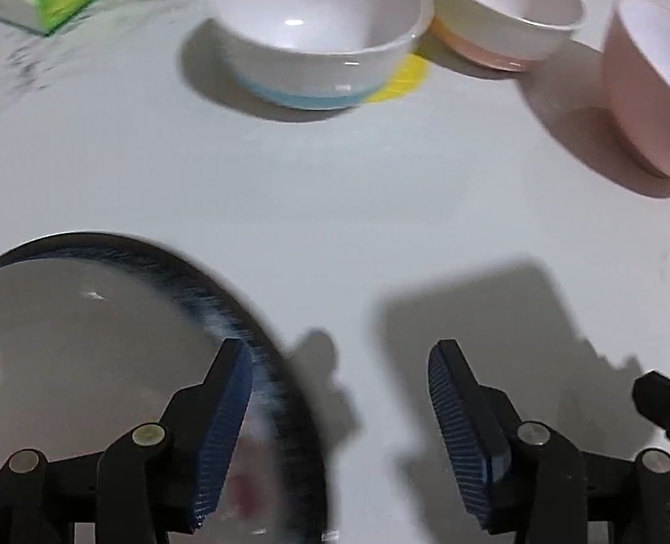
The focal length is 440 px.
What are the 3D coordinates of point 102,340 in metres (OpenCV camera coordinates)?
(-0.090, 0.028, 0.153)

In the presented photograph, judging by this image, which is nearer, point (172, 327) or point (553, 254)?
point (172, 327)

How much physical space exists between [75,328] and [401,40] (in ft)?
0.615

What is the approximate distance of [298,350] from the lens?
7.28 inches

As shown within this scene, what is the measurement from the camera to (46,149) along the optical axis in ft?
0.703

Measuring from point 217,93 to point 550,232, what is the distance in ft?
0.680

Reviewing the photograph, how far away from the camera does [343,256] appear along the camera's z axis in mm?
204

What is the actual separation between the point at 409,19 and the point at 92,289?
207 mm

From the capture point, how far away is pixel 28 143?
0.215m

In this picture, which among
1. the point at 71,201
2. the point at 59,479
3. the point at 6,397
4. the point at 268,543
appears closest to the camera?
the point at 59,479

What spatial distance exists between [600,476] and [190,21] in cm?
33.4

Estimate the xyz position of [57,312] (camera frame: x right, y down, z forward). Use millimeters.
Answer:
(-109, 18, 148)

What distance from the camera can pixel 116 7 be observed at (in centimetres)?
27.1

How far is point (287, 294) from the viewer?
0.194m

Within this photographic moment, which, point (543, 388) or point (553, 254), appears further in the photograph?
point (553, 254)

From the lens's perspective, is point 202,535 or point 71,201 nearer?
point 202,535

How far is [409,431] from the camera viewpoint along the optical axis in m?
0.175

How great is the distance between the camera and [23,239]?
19.2 centimetres

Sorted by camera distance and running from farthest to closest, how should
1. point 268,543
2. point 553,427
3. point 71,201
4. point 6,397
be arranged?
point 71,201 → point 553,427 → point 6,397 → point 268,543

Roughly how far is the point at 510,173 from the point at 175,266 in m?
0.184

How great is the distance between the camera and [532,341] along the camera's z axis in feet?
0.638

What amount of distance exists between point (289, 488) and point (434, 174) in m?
0.169

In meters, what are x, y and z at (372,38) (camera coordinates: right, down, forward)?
(0.023, -0.144, 0.245)
